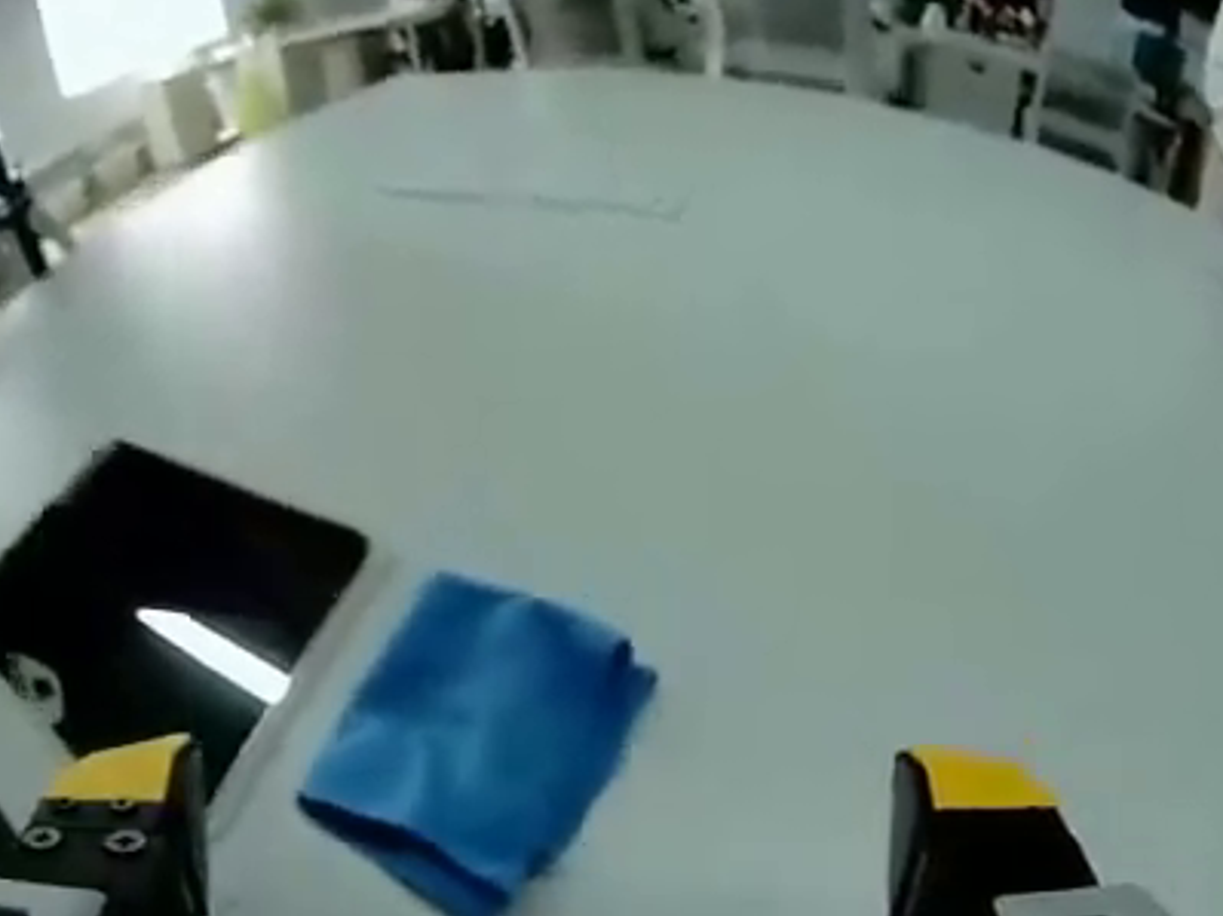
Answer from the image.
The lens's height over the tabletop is 217 millimeters.
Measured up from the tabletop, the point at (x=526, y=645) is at 19 millimeters.
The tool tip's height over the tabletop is 87 millimeters.
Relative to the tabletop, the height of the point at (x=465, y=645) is 17 millimeters.
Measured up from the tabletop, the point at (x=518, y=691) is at 17 millimeters.
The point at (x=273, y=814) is 0 millimeters above the tabletop.
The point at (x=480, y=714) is 17 millimeters above the tabletop.
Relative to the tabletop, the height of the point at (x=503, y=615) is 19 millimeters.
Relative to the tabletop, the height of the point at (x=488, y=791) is 18 millimeters.
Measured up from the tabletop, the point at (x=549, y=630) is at 20 millimeters.
